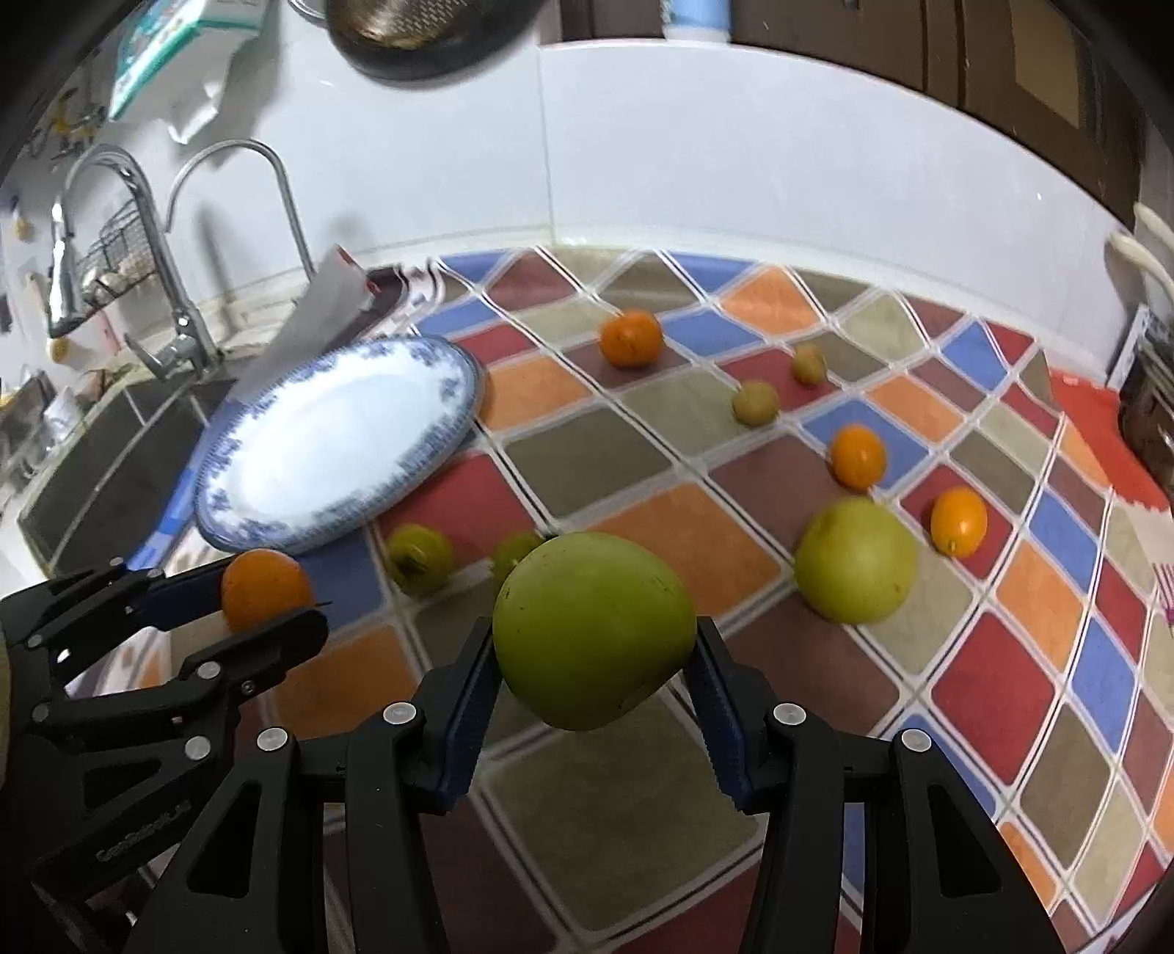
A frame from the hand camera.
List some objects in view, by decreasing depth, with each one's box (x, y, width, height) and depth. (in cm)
- small green fruit: [792, 344, 36, 43], 26.3 cm
- blue and white plate: [195, 335, 287, 218], 26.2 cm
- small green fruit: [732, 381, 49, 46], 23.5 cm
- small green fruit: [384, 524, 71, 73], 16.7 cm

